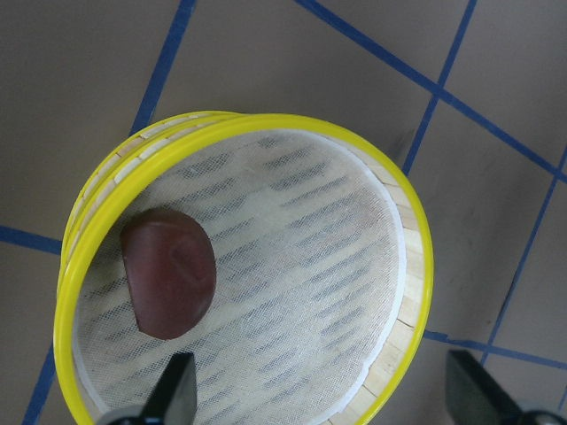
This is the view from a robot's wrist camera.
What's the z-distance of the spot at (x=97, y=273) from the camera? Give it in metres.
The spot at (x=97, y=273) sits 0.208m from the camera.
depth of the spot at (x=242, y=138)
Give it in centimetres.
The distance from the camera to the spot at (x=242, y=138) is 22.8cm.
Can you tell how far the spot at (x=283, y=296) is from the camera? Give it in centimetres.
Seen from the camera, the spot at (x=283, y=296) lies at a depth of 26.5cm.
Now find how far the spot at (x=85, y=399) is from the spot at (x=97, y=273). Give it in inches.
As the crow flies, the spot at (x=97, y=273) to the spot at (x=85, y=399) is 2.5in.
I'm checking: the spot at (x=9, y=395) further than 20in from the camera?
No
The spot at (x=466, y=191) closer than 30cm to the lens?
No
